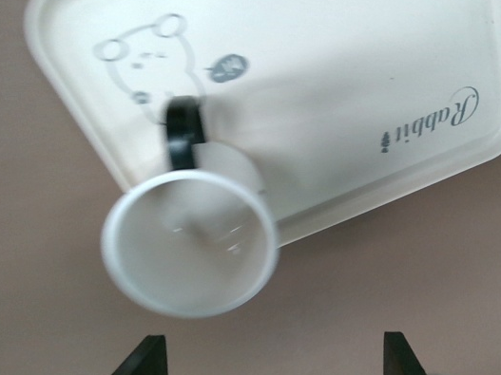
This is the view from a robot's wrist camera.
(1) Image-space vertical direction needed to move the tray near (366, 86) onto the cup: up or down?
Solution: down
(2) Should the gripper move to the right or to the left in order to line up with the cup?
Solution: left
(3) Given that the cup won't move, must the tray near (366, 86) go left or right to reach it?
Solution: left
